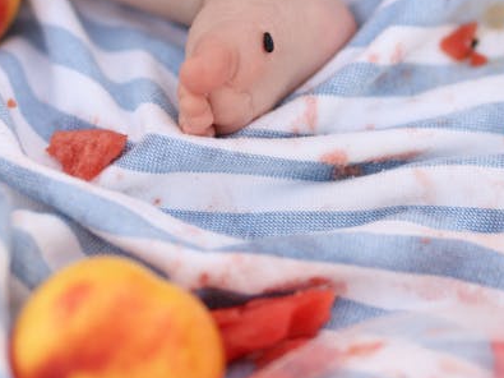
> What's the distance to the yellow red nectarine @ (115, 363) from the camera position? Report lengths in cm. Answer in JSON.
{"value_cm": 48.4}
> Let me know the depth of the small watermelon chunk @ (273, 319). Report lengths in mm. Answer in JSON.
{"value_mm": 533}
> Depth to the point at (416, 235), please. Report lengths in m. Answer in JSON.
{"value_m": 0.553}
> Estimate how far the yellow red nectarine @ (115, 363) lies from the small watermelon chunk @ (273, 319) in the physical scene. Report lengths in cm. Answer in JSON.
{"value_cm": 6.8}
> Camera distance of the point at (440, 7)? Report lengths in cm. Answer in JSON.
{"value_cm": 62.0}
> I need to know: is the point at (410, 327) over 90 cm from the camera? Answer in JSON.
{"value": false}
